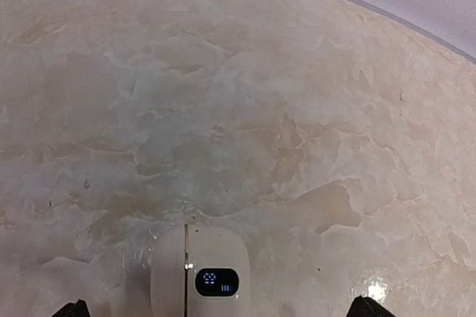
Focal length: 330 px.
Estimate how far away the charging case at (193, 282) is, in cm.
14.5
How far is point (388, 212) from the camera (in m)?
0.183
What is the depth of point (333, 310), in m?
0.157
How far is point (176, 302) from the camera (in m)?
0.130
